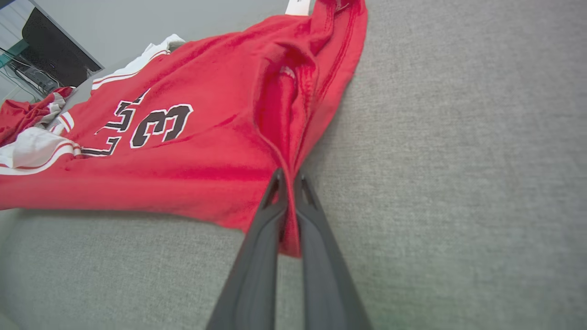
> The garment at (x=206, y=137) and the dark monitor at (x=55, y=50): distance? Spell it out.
Two thousand one hundred sixty-seven millimetres.
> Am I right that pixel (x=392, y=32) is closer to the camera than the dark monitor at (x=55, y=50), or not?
Yes.
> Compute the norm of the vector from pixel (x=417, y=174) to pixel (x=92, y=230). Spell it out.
Two hundred forty-four millimetres.
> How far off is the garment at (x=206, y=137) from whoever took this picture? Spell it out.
One hundred sixty millimetres.
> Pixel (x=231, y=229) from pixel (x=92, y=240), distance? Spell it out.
One hundred thirty-four millimetres.
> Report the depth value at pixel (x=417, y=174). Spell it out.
One hundred eleven millimetres.
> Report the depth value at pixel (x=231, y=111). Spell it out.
One hundred seventy-six millimetres.
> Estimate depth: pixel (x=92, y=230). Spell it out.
One hundred eighty-one millimetres.
